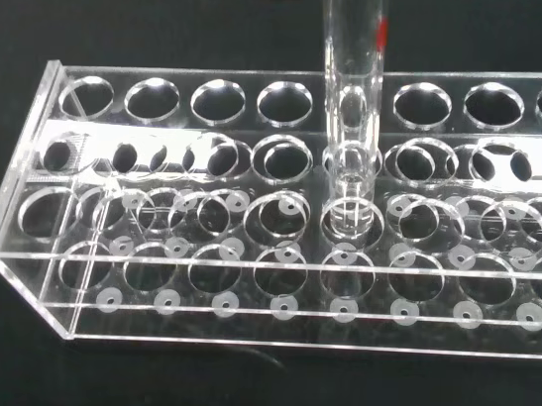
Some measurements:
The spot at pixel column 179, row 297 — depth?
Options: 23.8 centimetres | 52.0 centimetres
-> 23.8 centimetres
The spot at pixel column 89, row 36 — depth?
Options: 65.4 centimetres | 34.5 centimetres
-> 34.5 centimetres
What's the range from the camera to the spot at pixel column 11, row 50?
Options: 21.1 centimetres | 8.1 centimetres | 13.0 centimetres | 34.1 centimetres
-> 34.1 centimetres
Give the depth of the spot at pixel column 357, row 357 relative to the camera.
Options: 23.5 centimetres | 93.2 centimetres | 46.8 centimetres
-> 23.5 centimetres
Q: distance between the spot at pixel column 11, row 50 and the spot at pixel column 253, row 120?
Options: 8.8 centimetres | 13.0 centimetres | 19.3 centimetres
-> 19.3 centimetres
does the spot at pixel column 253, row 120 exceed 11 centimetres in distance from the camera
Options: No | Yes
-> Yes
